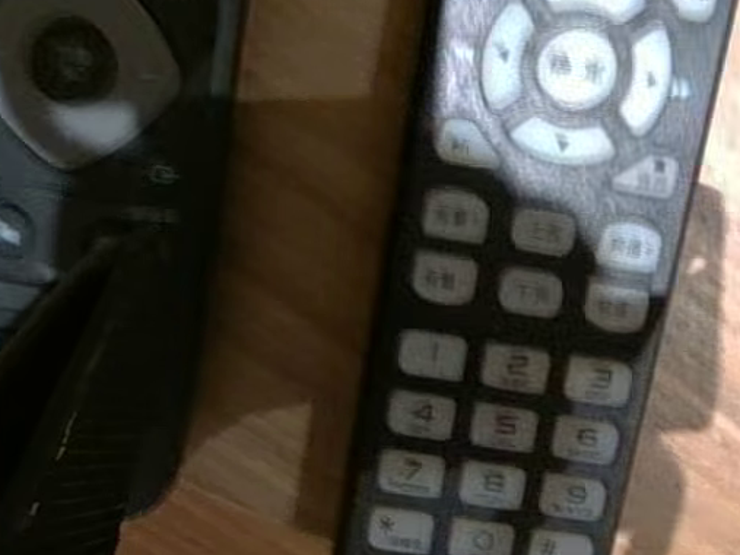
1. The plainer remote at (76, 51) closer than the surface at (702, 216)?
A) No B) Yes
B) Yes
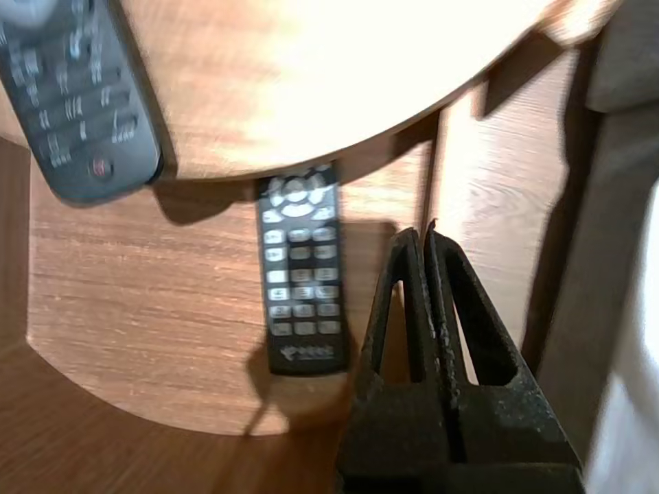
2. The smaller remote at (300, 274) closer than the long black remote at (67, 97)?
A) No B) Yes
A) No
